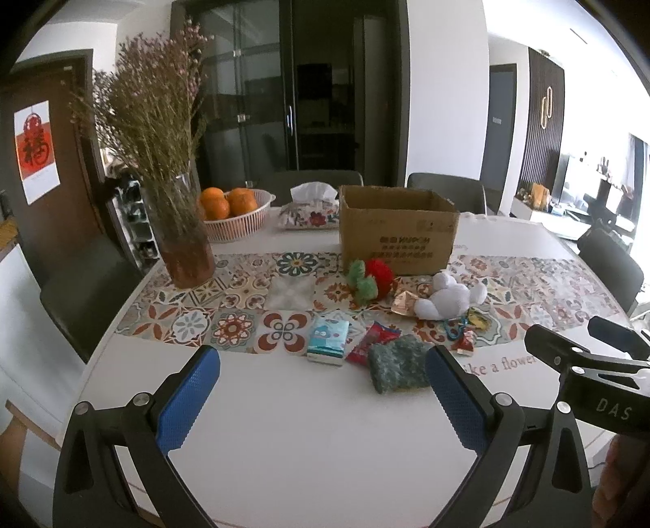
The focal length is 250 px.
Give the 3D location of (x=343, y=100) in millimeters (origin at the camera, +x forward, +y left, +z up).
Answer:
(1445, -154, 1247)

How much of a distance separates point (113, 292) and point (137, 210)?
1235 millimetres

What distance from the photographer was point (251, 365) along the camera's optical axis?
358mm

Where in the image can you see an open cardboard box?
(396, 230)

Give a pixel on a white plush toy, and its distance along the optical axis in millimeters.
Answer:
(449, 299), 389 millimeters

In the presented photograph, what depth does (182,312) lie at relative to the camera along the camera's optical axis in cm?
44.8

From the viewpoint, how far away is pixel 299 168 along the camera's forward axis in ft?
5.350

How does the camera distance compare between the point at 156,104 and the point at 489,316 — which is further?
the point at 489,316

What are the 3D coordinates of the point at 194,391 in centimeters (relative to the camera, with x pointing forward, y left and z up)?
(8.4, 5.1, -4.7)

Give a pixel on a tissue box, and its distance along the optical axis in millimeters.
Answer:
(311,211), 675 millimeters

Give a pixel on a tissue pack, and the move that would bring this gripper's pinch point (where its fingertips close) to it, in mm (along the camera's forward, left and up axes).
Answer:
(328, 341), offset (229, -10, -62)

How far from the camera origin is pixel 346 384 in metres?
0.332

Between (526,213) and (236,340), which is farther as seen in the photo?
(526,213)

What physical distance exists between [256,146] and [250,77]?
1.718 ft

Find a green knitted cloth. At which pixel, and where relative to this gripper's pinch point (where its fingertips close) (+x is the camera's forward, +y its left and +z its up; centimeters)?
(398,364), offset (18.8, -10.6, -8.6)

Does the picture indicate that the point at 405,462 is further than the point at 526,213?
No

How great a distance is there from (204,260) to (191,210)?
11.9cm

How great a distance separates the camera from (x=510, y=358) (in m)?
0.330

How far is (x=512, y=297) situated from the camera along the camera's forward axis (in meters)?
0.448

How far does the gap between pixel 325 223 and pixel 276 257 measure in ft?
0.579

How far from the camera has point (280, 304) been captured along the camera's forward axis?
46.6 centimetres

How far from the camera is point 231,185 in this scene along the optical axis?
171.9cm
